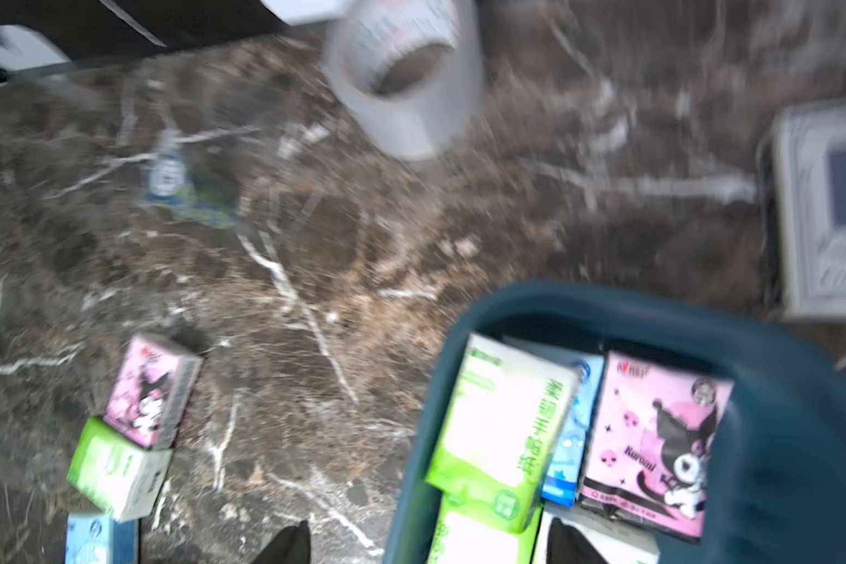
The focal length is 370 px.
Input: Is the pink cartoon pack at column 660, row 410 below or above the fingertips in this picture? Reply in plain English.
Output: The pink cartoon pack at column 660, row 410 appears above the fingertips in the picture.
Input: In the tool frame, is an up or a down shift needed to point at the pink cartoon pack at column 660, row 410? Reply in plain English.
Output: To aim directly at the pink cartoon pack at column 660, row 410, the end effector must shift, in its own frame, down.
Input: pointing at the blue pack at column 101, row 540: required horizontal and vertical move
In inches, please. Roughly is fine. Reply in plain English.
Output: It needs 10 inches to the left and 7 inches down.
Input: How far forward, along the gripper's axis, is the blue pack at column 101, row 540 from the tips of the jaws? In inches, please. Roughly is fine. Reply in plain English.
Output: Approximately 5 inches.
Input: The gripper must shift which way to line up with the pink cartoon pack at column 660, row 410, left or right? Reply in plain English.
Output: I'm going with right.
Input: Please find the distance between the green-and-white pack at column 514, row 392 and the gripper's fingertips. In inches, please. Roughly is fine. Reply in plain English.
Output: roughly 3 inches
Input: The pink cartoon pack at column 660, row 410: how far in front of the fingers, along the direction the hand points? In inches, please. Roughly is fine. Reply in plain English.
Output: The pink cartoon pack at column 660, row 410: 3 inches.
